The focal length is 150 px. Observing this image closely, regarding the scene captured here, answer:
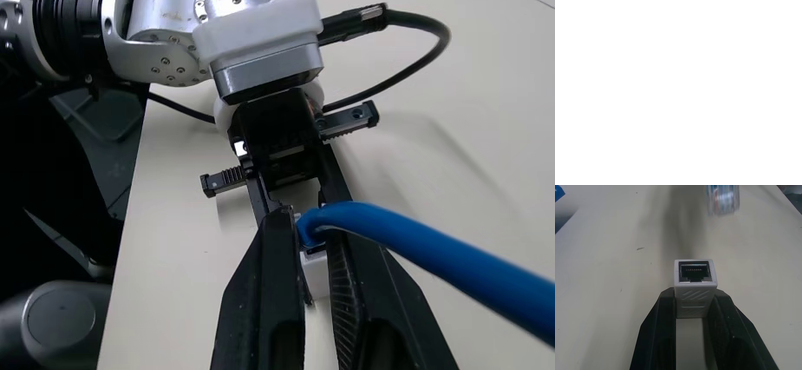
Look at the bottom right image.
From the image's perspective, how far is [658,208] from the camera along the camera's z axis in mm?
183

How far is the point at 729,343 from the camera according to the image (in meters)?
0.060

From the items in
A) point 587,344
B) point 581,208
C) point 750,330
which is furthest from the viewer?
point 581,208

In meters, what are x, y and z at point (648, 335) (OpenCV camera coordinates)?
(-0.012, 0.023, 0.061)

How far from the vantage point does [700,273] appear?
3.11 inches

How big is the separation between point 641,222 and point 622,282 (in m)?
0.084

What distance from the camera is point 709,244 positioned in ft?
0.453

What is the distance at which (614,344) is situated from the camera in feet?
0.283

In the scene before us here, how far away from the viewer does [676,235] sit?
0.149 meters

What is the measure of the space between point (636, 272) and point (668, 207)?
10.5 centimetres

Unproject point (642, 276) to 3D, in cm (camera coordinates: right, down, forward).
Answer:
(-2.7, -0.2, 11.7)

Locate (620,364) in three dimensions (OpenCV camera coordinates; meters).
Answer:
(-0.031, 0.046, 0.080)

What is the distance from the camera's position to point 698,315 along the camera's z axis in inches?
3.61

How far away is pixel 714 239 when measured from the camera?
0.142 m

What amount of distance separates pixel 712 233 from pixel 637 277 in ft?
0.271

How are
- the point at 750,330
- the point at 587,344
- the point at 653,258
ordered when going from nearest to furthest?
the point at 750,330 < the point at 587,344 < the point at 653,258

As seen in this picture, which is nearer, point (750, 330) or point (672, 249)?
point (750, 330)

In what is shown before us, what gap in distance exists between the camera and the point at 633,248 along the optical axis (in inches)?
5.47

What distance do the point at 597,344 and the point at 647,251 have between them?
82mm

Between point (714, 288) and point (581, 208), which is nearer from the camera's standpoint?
point (714, 288)

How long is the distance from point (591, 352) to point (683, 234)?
11.9 centimetres

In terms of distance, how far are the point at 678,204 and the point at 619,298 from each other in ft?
0.457

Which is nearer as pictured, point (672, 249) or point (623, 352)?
point (623, 352)
